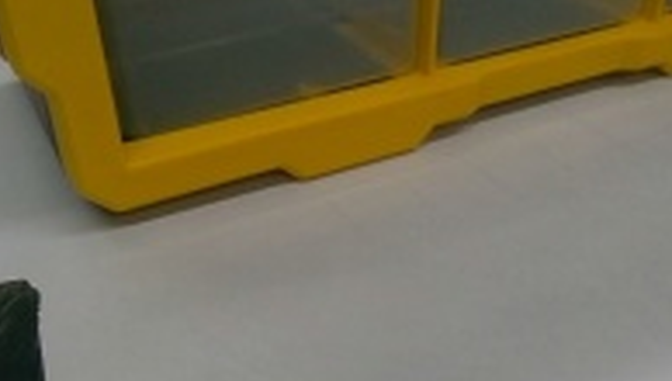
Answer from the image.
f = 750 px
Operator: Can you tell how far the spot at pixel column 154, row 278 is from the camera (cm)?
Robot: 23.3 cm
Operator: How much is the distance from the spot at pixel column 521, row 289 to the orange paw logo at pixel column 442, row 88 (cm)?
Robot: Not found
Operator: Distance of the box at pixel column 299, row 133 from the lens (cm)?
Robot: 26.9 cm
